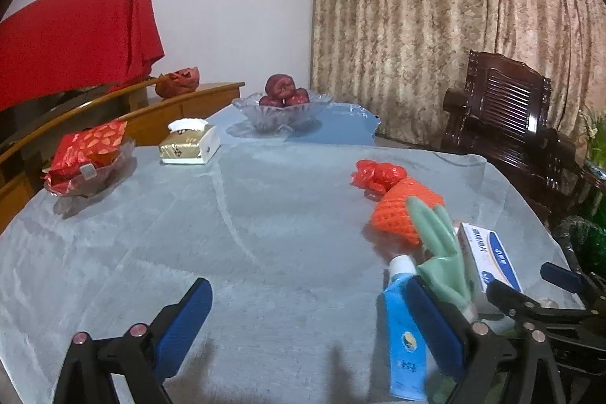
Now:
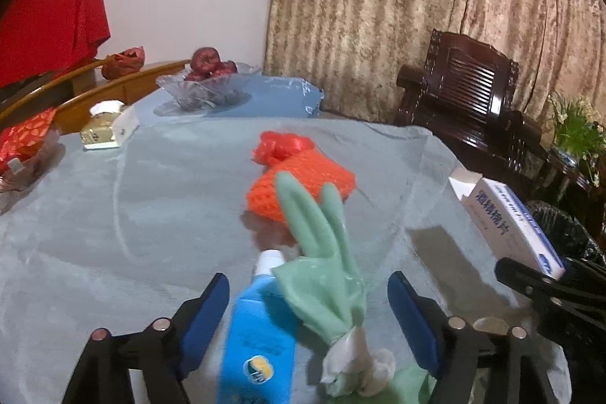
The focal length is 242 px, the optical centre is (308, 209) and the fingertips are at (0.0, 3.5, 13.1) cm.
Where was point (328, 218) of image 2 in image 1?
[448, 229]
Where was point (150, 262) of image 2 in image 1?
[283, 269]
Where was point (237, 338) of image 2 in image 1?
[394, 319]
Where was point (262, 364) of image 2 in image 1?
[410, 337]
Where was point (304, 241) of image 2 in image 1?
[434, 246]
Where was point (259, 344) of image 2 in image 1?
[405, 324]
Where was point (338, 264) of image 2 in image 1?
[460, 261]
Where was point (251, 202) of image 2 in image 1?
[377, 220]
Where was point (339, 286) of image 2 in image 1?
[461, 276]
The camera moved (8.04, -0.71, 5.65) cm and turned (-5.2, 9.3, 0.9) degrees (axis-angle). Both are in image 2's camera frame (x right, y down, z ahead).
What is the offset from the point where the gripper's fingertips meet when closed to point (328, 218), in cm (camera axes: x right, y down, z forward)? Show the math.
In image 1: (448, 229)
Lens distortion: too large to triangulate
Depth ~ 15.9 cm
Right of the camera = (x - centre x) * depth / focal length = (328 - 308) * 15.9 / 242 = 1.3 cm
Down from the camera = (y - centre y) * depth / focal length = (218 - 209) * 15.9 / 242 = 0.6 cm
From the fingertips = (right, down, depth) - fingertips = (1.3, 0.6, 15.9) - (0.0, 3.5, 13.1) = (1.3, -2.9, 2.8) cm
Between the fingers? no
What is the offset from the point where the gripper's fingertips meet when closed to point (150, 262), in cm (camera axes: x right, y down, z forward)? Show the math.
In image 1: (283, 269)
Lens distortion: too large to triangulate
Depth ~ 17.7 cm
Right of the camera ~ -14.0 cm
Down from the camera ~ 4.7 cm
From the fingertips = (right, down, depth) - fingertips = (-14.0, 4.7, 17.7) - (0.0, 3.5, 13.1) = (-14.0, 1.2, 4.6) cm
Between the fingers? no
